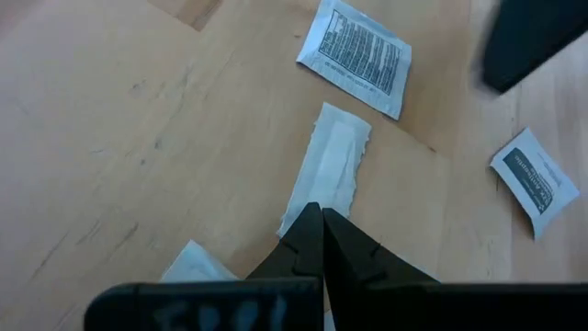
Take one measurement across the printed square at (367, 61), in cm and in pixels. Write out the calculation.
Physical size ≈ 5.6 cm
Endpoints: (310, 26), (405, 84)
Size in the image = sqrt((405 - 310)^2 + (84 - 26)^2) = 111 px
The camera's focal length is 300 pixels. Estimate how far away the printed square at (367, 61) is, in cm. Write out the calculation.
Depth = focal length * physical size / size in the image = 300 * 5.6 / 111 = 15.1 cm
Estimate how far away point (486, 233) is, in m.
0.15
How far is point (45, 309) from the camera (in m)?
0.08
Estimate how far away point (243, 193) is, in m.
0.10
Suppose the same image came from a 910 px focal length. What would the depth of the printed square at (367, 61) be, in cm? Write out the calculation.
Depth = focal length * physical size / size in the image = 910 * 5.6 / 111 = 45.9 cm
